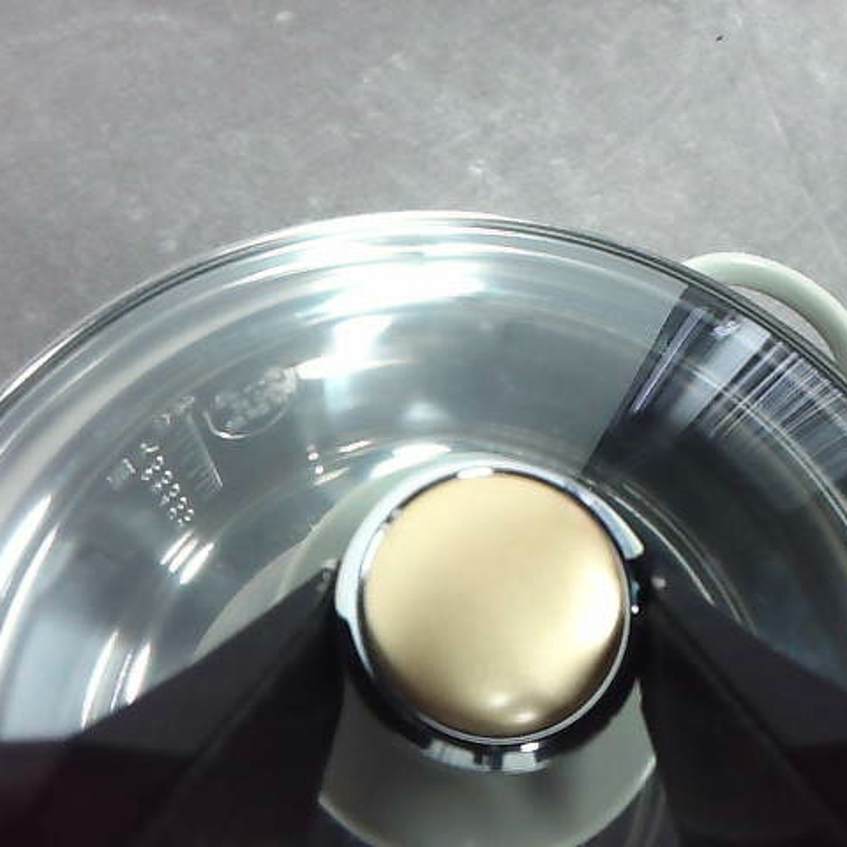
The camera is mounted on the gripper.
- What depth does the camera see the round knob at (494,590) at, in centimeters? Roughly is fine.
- 10 cm
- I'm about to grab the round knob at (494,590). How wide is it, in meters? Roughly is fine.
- 0.03 m
